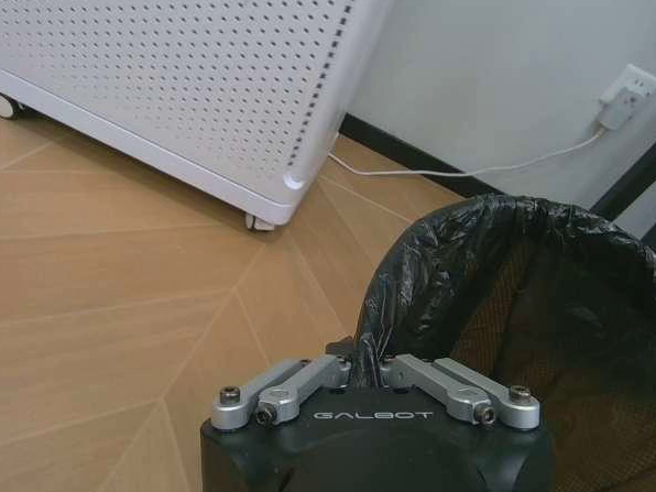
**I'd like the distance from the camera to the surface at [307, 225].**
It's 32.7 inches away.

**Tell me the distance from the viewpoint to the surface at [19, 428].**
Maybe 17.1 inches.

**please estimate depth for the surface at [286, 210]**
Approximately 27.1 inches.

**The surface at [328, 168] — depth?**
I'd say 39.4 inches.

